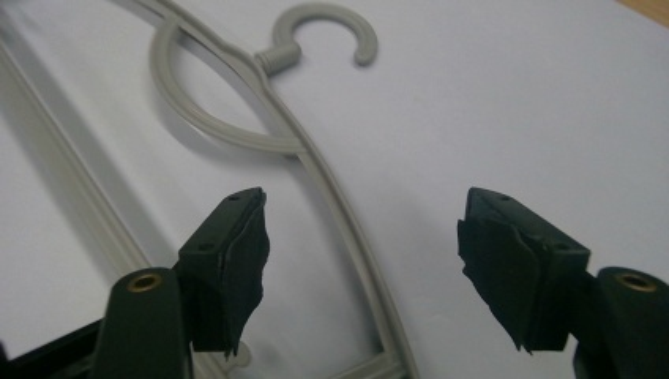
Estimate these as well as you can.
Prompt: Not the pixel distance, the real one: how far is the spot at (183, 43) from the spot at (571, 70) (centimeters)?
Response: 25.1

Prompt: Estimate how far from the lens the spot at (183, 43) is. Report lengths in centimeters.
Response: 20.2

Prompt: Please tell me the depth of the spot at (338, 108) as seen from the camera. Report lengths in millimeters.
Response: 194

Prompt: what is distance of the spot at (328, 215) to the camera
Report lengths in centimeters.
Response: 16.5

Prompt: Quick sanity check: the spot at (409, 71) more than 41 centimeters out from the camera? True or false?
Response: False.

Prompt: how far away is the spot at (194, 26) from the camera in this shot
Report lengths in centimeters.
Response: 20.7

